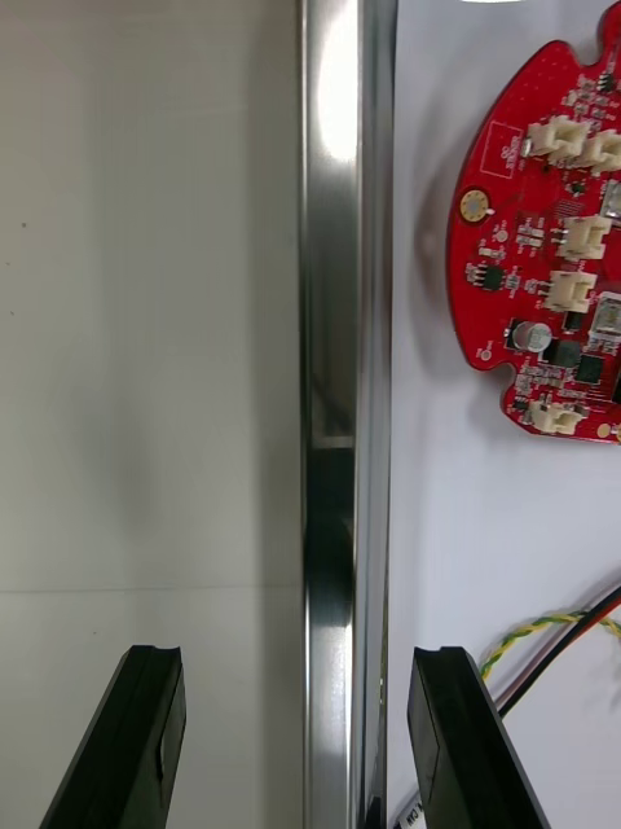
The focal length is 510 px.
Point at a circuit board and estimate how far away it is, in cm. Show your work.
Position in the image: (533, 254)
Endpoints: (533, 57), (533, 431)
Size in the image = 431 - 57 = 374 px
Real size ≈ 7.7 cm
Depth = focal length × real size / size in the image = 510 × 7.7 / 374 = 10.5 cm
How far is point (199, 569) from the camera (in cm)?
13.6
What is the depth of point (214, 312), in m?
0.120
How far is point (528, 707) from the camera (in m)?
0.150
